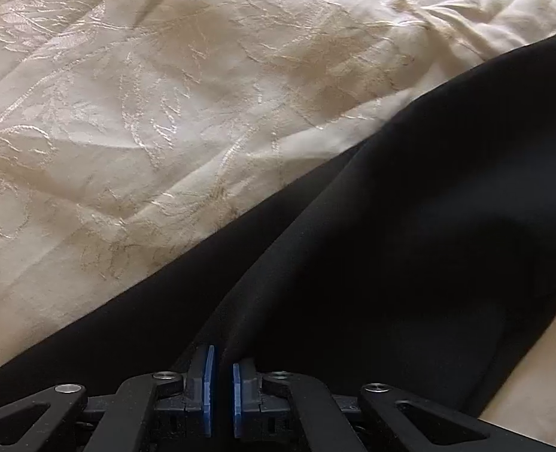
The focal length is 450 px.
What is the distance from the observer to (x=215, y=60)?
191mm

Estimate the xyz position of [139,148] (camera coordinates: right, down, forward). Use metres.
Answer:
(-0.056, -0.032, 0.175)

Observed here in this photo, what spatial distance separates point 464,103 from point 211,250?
0.425ft

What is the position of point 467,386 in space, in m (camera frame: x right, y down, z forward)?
(0.079, 0.064, 0.163)

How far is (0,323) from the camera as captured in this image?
5.83 inches

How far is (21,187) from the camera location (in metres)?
0.161

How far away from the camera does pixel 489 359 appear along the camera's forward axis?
0.170 meters

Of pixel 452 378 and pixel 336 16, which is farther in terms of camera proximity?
pixel 336 16

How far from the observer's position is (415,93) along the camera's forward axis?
20.3 cm

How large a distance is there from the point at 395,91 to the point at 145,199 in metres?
0.125

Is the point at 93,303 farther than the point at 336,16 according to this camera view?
No

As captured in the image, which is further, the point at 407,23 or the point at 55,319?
the point at 407,23

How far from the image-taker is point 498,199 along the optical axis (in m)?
0.182

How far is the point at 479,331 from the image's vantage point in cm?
17.0

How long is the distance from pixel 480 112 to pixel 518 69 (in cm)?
4.2

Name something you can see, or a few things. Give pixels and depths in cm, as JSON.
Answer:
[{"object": "bedspread", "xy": [49, 63], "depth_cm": 17.7}]

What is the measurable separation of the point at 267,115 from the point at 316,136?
0.075ft

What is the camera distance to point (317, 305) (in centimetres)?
15.9
